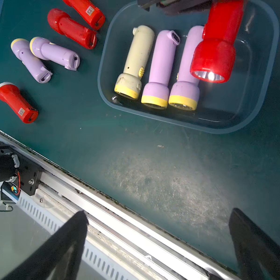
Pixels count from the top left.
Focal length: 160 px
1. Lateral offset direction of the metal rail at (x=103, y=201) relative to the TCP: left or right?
left
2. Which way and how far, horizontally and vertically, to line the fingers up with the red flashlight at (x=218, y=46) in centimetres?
right by 6.9cm / up by 9.1cm
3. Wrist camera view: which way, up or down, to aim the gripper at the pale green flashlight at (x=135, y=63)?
up
